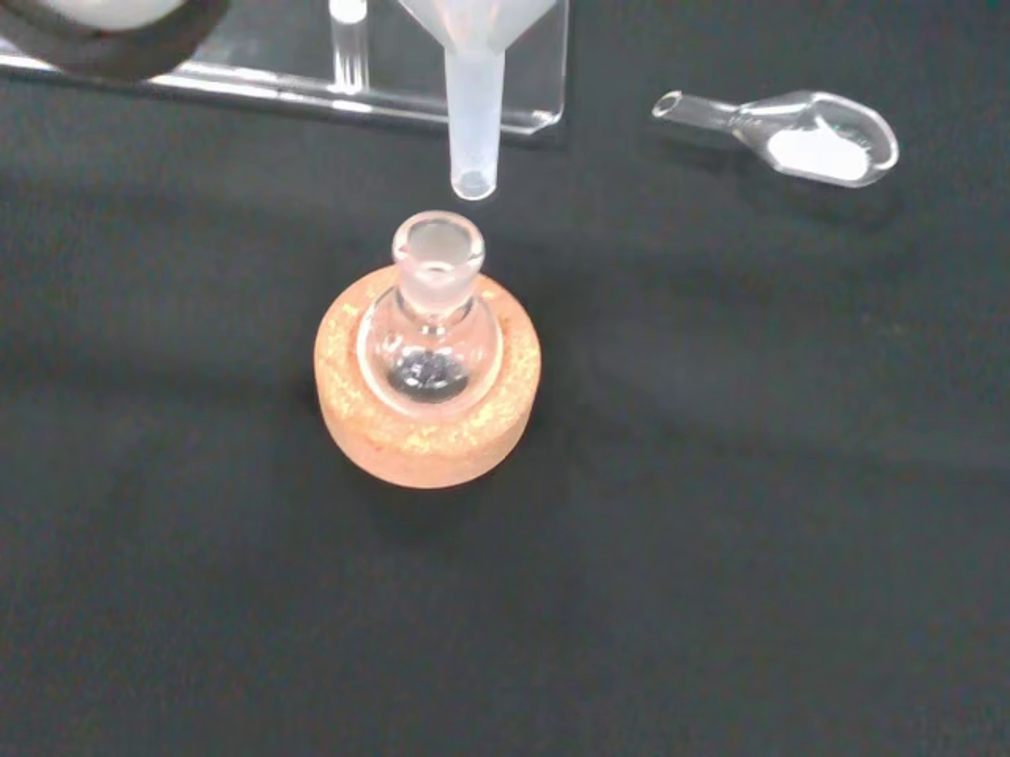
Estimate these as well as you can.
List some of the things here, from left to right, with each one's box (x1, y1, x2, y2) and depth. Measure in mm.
1. clear plastic tray: [0, 0, 570, 136]; 425 mm
2. glass round-bottom flask: [357, 211, 502, 420]; 313 mm
3. glass weighing funnel: [652, 90, 900, 188]; 422 mm

